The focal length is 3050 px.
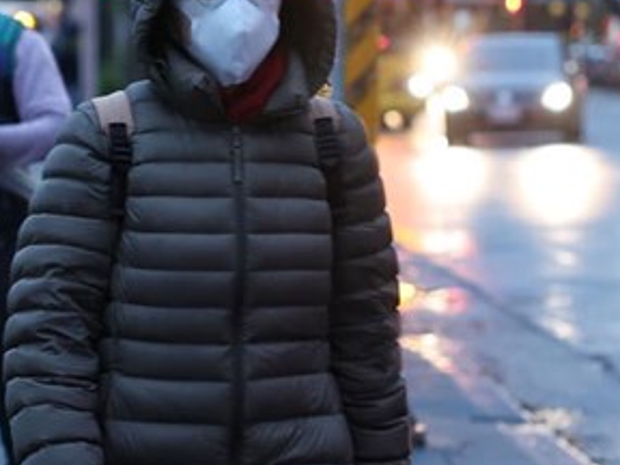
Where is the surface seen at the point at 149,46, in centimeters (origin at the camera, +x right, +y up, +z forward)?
(-25, 29, 483)

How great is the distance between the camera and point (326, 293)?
4.88 metres

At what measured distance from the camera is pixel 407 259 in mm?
20504

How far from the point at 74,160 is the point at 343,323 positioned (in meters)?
0.53

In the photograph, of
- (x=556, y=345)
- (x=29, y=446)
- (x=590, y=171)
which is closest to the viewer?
(x=29, y=446)

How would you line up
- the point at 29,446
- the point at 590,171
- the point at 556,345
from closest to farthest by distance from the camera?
the point at 29,446, the point at 556,345, the point at 590,171

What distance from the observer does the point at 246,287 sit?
4777 millimetres

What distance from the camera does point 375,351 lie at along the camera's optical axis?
16.3 feet

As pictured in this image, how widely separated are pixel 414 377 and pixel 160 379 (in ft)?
28.0

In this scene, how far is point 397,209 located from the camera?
2619cm

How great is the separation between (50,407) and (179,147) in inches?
18.1

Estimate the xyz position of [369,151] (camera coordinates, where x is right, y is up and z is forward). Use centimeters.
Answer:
(10, 13, 502)

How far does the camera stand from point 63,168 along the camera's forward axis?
4789mm

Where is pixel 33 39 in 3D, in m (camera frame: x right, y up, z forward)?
(-0.70, 0.48, 7.66)

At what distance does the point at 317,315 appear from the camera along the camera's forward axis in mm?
4866

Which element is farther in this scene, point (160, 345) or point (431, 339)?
point (431, 339)

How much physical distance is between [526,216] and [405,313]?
866 cm

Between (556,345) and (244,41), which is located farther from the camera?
(556,345)

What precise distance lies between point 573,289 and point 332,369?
522 inches

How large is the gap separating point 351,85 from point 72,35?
37145 millimetres

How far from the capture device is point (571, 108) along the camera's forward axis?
42.3 metres

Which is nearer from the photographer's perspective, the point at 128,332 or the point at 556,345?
the point at 128,332

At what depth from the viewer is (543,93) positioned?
41956 millimetres
